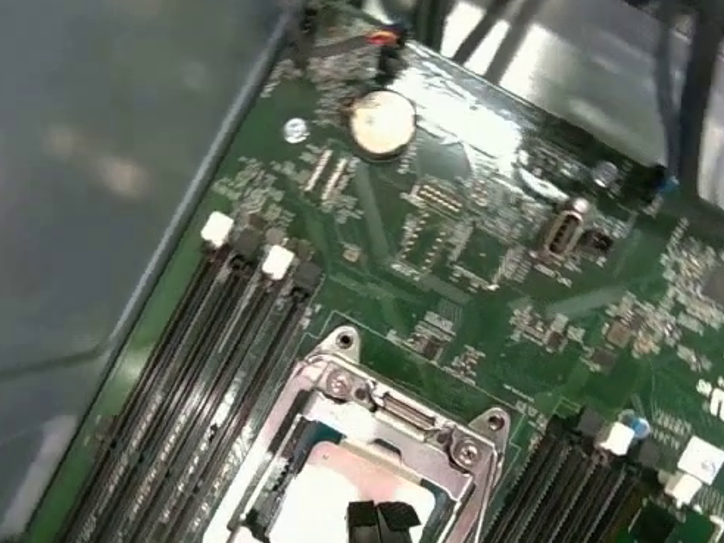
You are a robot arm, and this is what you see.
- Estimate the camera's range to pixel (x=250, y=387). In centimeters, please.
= 18.6
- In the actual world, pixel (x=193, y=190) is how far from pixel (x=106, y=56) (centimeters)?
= 7.8
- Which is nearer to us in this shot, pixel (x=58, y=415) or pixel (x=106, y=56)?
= pixel (x=106, y=56)
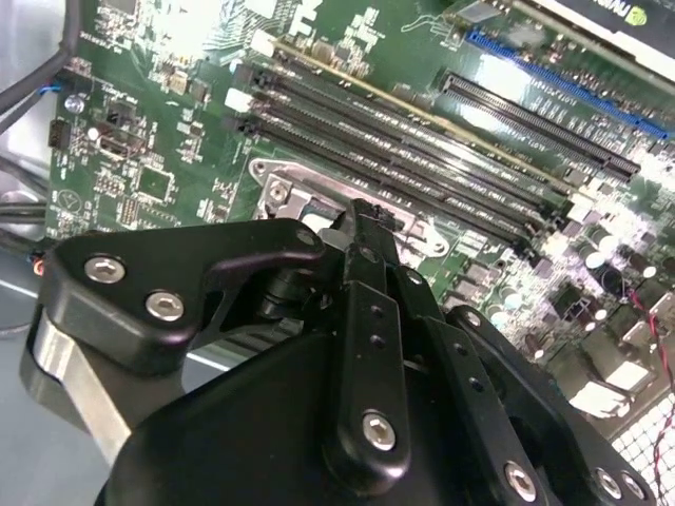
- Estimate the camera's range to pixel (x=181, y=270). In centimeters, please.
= 7.9
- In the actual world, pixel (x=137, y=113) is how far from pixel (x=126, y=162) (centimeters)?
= 2.6
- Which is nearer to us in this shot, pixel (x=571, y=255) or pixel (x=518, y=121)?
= pixel (x=518, y=121)
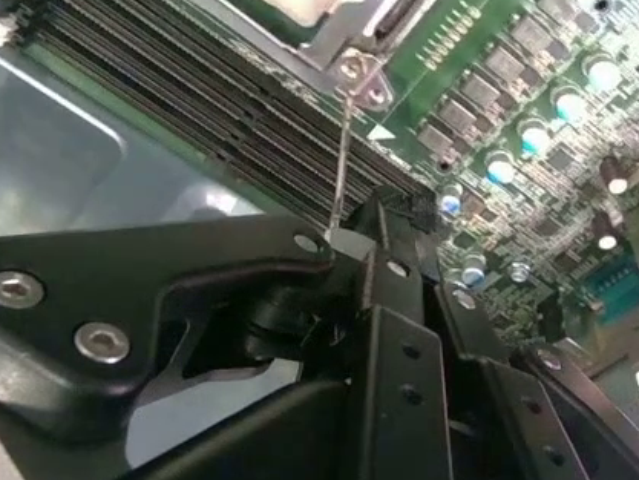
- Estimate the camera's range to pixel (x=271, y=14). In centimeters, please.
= 17.9
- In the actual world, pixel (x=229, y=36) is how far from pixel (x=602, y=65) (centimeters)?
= 10.9
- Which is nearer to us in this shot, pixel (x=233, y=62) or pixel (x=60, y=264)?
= pixel (x=60, y=264)
